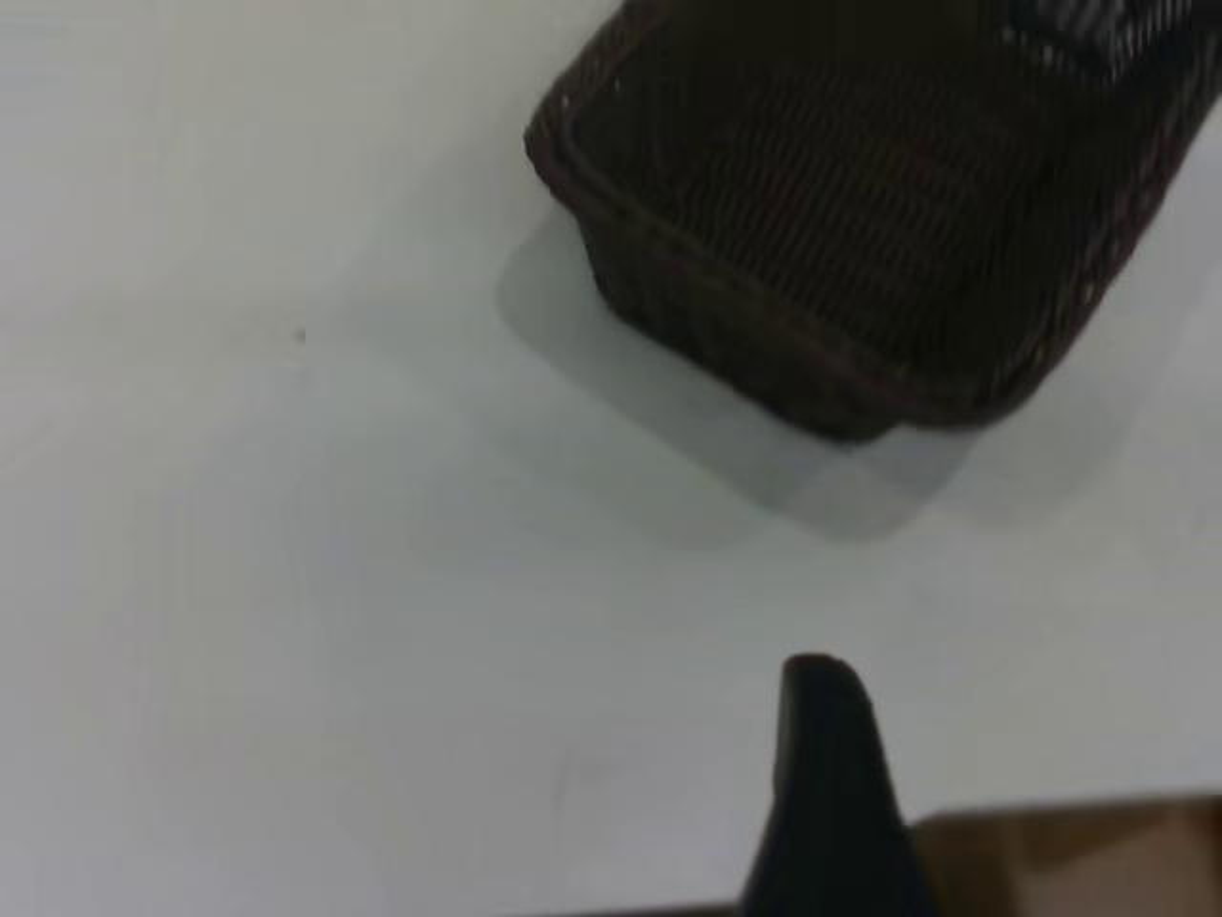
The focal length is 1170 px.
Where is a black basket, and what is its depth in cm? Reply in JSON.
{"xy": [860, 211], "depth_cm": 50.8}
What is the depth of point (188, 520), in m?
0.448
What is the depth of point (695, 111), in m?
0.497
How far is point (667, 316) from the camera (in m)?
0.454
